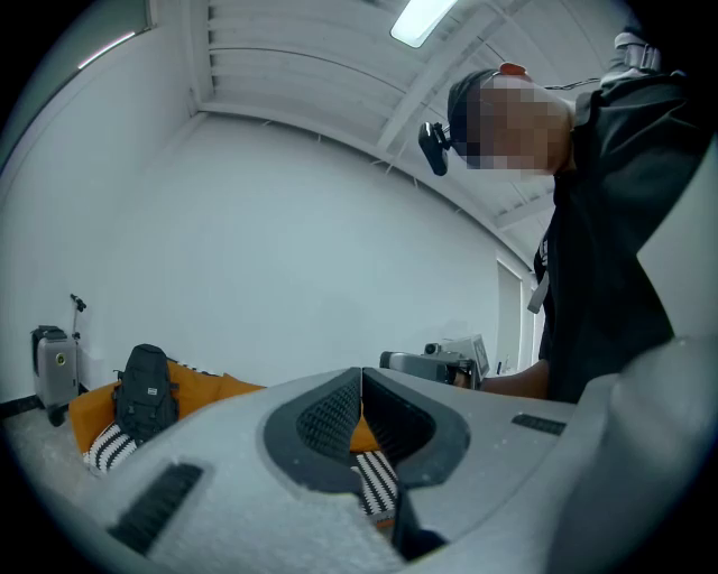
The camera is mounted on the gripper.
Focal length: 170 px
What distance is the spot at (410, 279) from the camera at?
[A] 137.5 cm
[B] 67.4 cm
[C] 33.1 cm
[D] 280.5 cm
[A]
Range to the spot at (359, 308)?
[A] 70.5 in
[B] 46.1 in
[B]
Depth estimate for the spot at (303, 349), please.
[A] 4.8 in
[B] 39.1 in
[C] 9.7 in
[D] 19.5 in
[B]
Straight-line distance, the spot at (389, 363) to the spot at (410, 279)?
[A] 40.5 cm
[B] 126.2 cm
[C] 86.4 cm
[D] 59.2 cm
[B]
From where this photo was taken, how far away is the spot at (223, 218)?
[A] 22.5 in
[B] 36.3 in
[B]
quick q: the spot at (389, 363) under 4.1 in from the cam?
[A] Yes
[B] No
[B]
